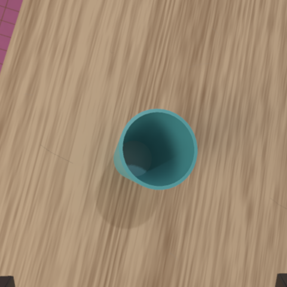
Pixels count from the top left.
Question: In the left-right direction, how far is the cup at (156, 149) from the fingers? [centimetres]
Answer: right 1.0 centimetres

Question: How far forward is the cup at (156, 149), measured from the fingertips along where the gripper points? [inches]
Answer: 8.9 inches

